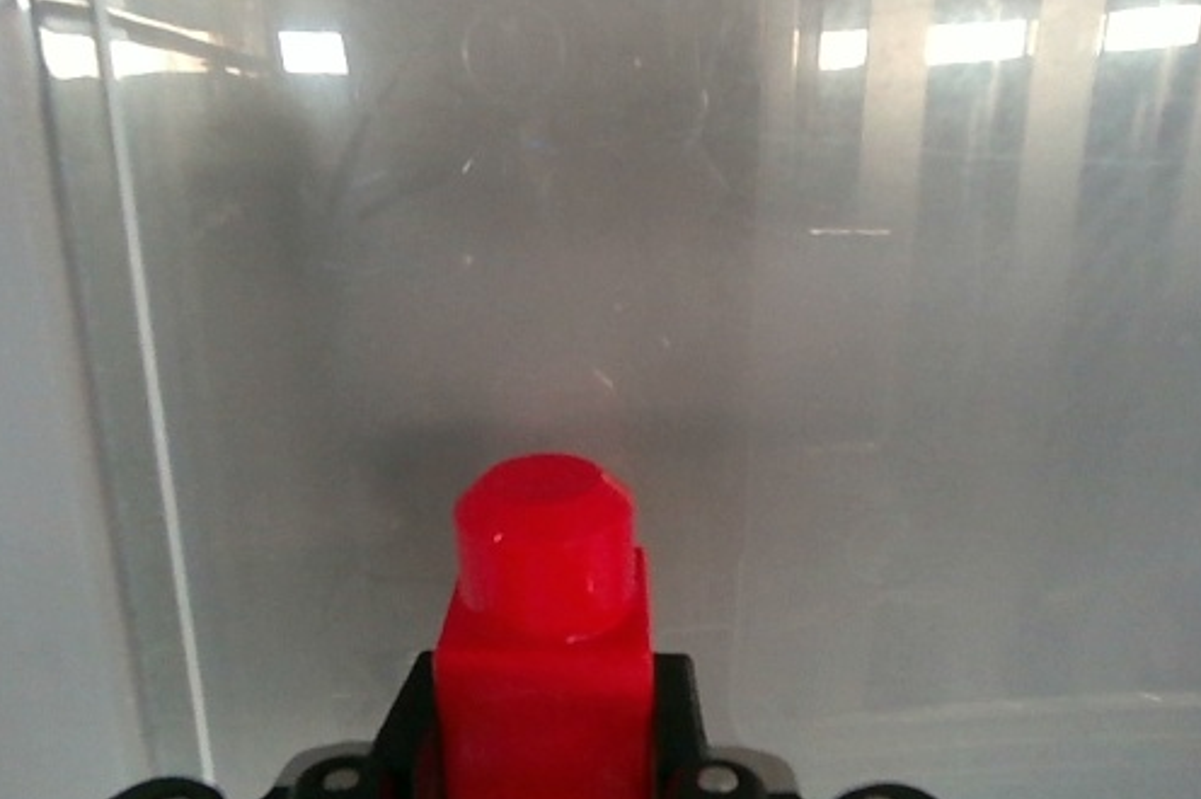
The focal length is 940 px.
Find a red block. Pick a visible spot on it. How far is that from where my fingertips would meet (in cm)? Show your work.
Where the fingertips would meet: pixel (551, 745), depth ≈ 16.4 cm
Red block: pixel (546, 635), depth ≈ 13.5 cm
Forward = object depth − fingertip depth = 13.5 − 16.4 = -2.9 cm
Right of the fingertips ≈ 0.1 cm
Down from the fingertips ≈ -2.7 cm
Distance = √(forward² + right² + down²) = √((-2.9)² + 0.1² + (-2.7)²) = 4.0 cm
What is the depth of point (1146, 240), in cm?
16.5
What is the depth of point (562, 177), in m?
0.158
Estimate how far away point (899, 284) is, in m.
0.166
